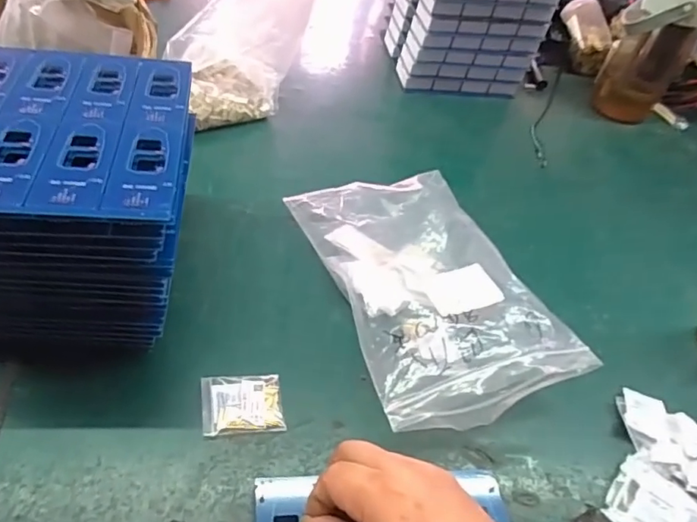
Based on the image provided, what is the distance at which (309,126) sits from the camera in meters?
0.670

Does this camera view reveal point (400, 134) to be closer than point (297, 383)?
No

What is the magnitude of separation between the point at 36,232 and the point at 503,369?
0.310 m

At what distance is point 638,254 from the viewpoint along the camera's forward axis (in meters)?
0.591

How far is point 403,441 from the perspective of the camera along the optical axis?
39.8 cm

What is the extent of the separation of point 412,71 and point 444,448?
51.9 cm

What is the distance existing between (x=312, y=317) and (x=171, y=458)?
16.4 cm

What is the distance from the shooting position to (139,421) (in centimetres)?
36.6

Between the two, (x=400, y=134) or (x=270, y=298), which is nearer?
(x=270, y=298)

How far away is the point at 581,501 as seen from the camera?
0.398 metres

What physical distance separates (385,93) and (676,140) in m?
0.386

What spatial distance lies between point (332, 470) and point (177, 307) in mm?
198

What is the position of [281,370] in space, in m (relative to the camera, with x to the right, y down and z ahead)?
(-0.054, 0.086, 0.414)

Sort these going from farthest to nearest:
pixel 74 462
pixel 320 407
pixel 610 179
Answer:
pixel 610 179 → pixel 320 407 → pixel 74 462

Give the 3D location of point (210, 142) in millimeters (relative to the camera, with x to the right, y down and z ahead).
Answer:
(-161, -137, 599)

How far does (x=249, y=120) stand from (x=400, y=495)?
48.3 centimetres

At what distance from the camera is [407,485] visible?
0.292 metres

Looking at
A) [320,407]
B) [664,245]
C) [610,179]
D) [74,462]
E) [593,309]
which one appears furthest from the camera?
[610,179]

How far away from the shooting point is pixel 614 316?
1.738 feet

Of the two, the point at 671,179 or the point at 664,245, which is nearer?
the point at 664,245

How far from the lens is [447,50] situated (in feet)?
2.384

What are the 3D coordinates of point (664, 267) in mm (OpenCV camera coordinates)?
(310, 7, 584)

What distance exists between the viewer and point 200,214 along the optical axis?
51.1 cm
